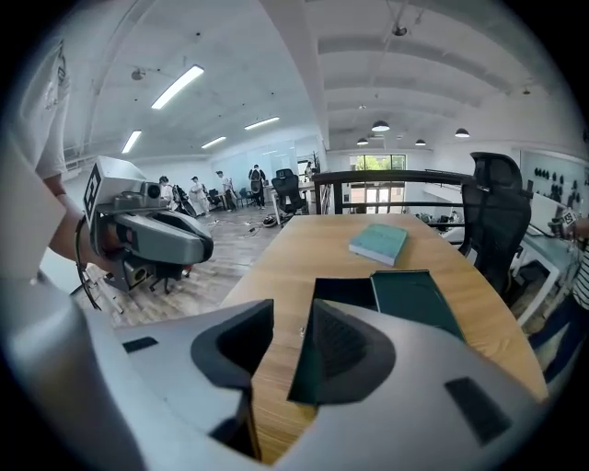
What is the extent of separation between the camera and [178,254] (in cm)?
9.8

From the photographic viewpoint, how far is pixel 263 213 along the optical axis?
4.072 m

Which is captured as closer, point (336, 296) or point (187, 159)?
point (336, 296)

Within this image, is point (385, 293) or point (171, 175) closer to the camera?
point (385, 293)

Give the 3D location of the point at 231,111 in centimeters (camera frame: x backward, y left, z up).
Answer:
(-351.9, 207.1, 407.6)

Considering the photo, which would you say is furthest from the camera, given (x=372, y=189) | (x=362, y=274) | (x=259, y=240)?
(x=372, y=189)

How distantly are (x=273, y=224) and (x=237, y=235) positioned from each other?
0.818 meters

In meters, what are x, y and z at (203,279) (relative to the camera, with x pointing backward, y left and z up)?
(-1.612, 1.191, -0.610)

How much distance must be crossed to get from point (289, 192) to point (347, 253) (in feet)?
7.330

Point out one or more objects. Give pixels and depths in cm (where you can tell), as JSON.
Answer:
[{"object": "tray", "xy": [340, 292], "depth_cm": 29.8}, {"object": "black office chair", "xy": [497, 212]}]

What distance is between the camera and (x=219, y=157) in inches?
203.34

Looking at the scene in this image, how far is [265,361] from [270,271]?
0.268m

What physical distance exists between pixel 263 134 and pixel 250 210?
9.624ft

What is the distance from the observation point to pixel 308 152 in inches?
183.51

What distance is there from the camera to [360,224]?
69.2 cm

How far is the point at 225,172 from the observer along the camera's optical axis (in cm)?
538.4

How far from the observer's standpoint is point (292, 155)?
4.768 meters

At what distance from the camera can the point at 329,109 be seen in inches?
148.08
